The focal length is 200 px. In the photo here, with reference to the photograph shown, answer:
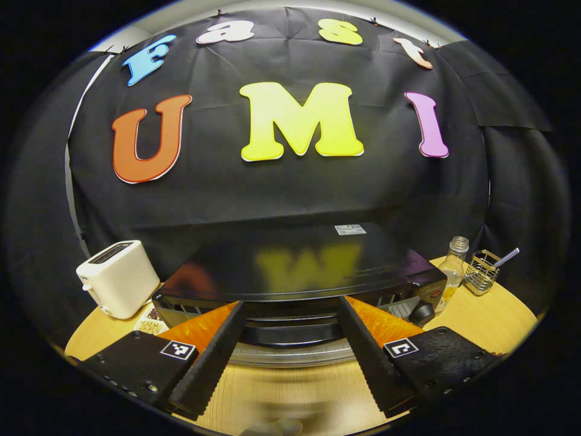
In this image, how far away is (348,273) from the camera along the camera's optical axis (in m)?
0.18

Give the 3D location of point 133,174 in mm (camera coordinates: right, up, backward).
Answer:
(-472, 152, -426)

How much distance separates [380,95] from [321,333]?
70.0 cm

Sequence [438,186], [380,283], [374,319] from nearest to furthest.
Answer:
[374,319] < [380,283] < [438,186]

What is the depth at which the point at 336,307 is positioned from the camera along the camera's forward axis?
146 mm

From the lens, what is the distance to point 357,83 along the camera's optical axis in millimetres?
446

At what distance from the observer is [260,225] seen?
49.2cm

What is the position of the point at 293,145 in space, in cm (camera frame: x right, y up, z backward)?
(0.7, 21.4, -47.2)

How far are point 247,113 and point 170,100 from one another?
0.28 meters

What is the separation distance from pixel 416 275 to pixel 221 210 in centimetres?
45.2

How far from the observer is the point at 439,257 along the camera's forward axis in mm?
574

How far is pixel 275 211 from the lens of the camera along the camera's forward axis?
0.49 m

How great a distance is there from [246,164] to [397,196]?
0.45 metres

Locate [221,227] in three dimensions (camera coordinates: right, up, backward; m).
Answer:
(-0.180, -0.027, -0.484)

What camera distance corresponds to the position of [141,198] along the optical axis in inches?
17.52

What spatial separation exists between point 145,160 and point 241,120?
311 mm

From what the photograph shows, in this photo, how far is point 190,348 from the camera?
61mm

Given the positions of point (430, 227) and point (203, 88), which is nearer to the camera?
point (203, 88)

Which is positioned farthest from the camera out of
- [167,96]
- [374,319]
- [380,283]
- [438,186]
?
[438,186]

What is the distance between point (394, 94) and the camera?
448 millimetres

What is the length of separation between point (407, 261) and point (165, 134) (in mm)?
644

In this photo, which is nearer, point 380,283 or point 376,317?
point 376,317
